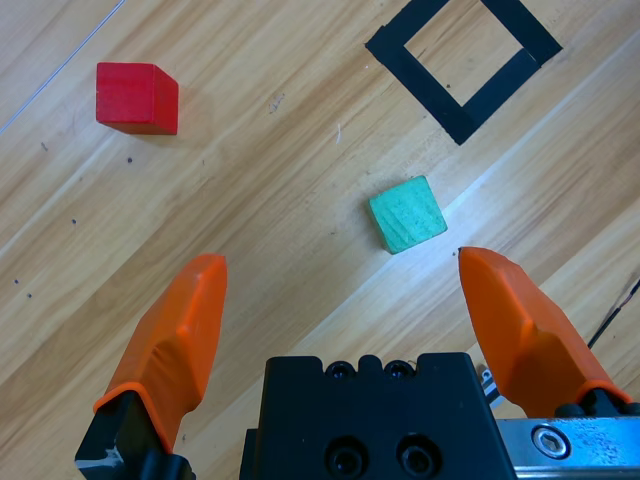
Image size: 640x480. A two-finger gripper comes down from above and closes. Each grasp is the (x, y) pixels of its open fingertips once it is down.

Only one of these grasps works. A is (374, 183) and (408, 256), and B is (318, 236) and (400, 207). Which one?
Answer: A

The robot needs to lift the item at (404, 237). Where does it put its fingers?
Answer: [[361, 234], [440, 197]]

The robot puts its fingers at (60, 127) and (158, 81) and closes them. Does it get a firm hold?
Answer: No

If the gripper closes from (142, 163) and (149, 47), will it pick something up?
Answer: Yes

